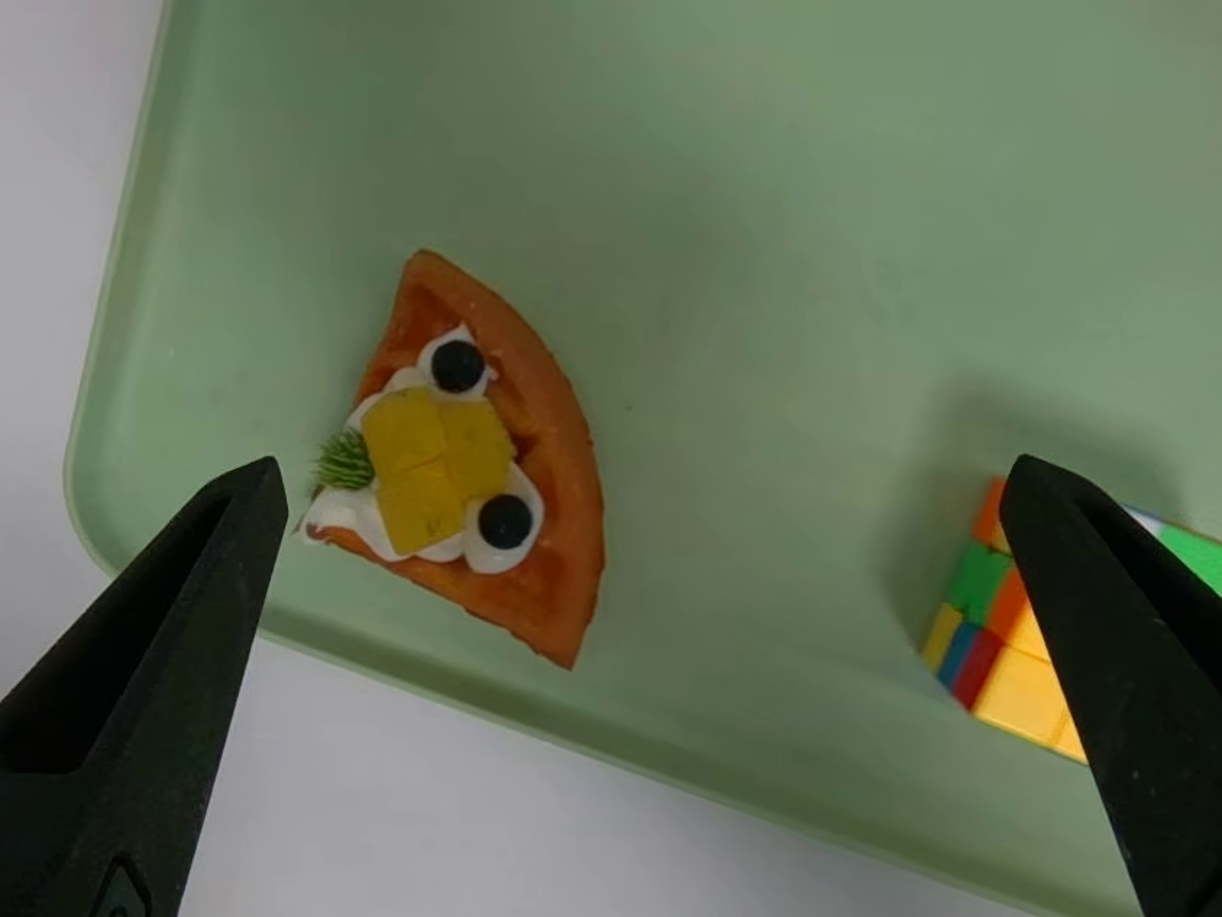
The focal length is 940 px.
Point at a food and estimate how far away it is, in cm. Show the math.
Position in the image: (458, 497)
Opposite edges: (427, 587), (547, 351)
Size in pixels = √((547 − 427)² + (587 − 351)²) = 265 px
Physical size ≈ 6.8 cm
Depth = focal length × physical size / size in pixels = 940 × 6.8 / 265 = 24.1 cm
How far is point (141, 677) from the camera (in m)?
0.08
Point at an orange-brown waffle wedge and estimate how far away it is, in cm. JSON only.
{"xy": [534, 599], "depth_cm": 24.1}
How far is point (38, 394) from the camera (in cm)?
29.5
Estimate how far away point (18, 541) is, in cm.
30.3
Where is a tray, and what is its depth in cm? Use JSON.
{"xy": [895, 241], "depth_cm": 24.9}
